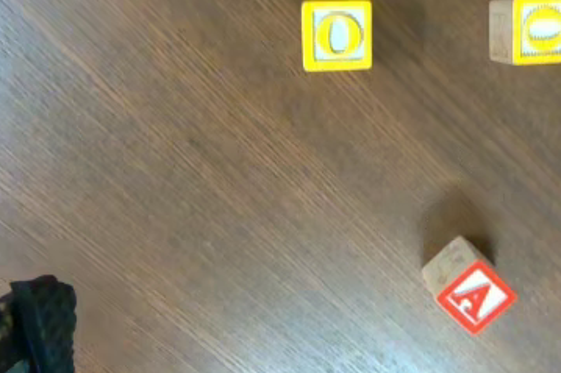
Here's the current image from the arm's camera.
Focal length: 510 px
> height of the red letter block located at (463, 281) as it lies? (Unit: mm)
approx. 31 millimeters
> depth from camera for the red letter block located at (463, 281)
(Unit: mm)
approx. 248 millimeters
